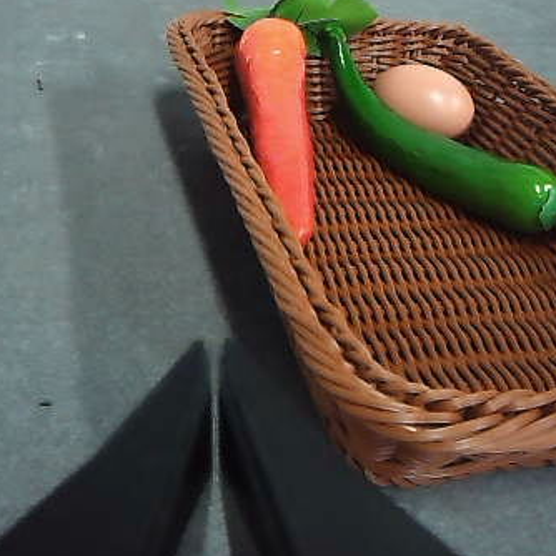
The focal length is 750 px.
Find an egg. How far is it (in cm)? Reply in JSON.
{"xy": [423, 94], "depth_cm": 41.8}
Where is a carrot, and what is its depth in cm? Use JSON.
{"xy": [272, 52], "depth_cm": 39.3}
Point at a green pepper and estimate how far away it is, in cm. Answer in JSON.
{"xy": [515, 195], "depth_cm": 35.0}
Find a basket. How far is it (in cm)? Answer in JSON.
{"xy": [463, 345], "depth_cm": 30.1}
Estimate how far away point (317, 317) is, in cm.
22.4
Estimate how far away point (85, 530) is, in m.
0.072
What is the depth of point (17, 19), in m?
0.548
